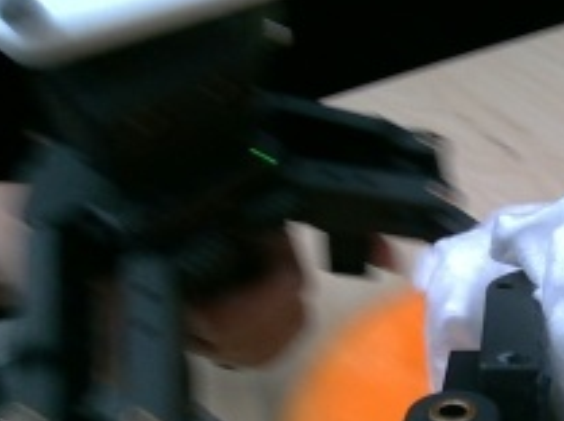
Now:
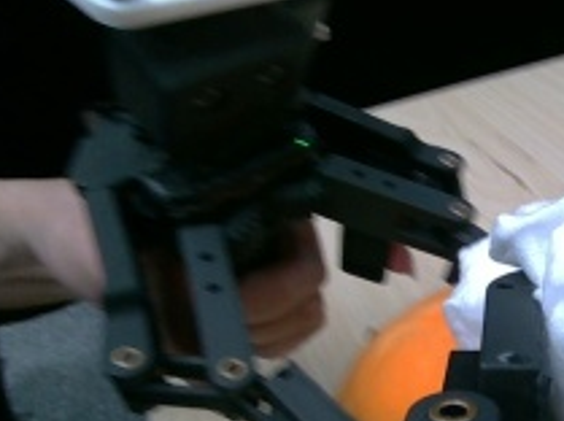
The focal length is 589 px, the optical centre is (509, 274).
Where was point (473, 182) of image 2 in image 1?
[464, 156]
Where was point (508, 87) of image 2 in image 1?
[500, 60]
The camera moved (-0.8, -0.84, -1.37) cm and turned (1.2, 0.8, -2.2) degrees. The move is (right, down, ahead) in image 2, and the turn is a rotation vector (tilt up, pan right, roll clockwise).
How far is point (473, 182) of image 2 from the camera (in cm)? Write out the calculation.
Same point in image 1: (464, 156)
Lens distortion: small
Corrected for the turn = (464, 156) rotated by (-1.2, -0.8, 2.2) degrees = (460, 167)
Shift in y = 167 - 182 = -15 px
Pixels from centre = 167 - 274 = -107 px
Depth = (focal length × move down - pixels from centre × move ahead) / shift = (589 × (-0.84) - (-107) × (-1.37)) / (-15) = (-494.76 - 146.59) / (-15) = -641.35 / (-15) = 42.8 cm
